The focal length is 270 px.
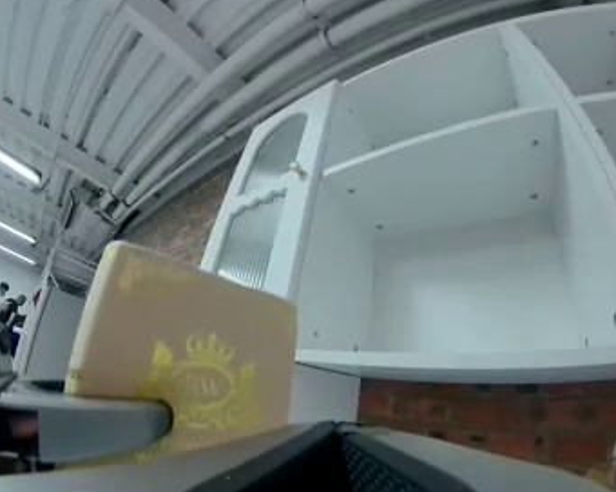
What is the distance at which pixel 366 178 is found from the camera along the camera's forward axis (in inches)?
18.67

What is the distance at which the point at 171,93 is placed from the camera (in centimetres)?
185.7

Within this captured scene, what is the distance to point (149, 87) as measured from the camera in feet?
6.018

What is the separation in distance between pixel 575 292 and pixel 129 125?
2.956 m

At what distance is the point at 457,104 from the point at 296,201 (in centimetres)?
48.6

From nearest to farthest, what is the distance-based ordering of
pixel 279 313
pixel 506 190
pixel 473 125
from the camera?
1. pixel 279 313
2. pixel 473 125
3. pixel 506 190

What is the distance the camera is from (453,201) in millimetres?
470

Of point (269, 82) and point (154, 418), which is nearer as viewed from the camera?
point (154, 418)

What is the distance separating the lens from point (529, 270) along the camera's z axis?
0.400 metres

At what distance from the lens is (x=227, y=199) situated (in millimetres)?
673

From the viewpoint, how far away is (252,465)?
0.192 ft

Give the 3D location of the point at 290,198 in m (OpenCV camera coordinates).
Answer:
(-0.031, -0.085, 0.488)

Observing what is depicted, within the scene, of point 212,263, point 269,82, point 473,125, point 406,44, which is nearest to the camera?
point 473,125

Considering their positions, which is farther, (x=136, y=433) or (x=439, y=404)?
(x=439, y=404)

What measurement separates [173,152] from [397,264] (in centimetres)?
184.6

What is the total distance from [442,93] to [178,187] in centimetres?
224.0

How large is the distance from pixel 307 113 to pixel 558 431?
32.92 inches

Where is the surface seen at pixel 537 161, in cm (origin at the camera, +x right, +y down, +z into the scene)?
(35.2, -14.5, 34.4)

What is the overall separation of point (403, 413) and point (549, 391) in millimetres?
291

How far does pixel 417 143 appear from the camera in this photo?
1.275ft

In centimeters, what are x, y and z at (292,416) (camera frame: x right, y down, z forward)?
(-2.5, 23.1, 32.6)

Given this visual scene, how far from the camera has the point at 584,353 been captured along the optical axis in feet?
0.492

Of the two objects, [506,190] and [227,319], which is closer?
[227,319]
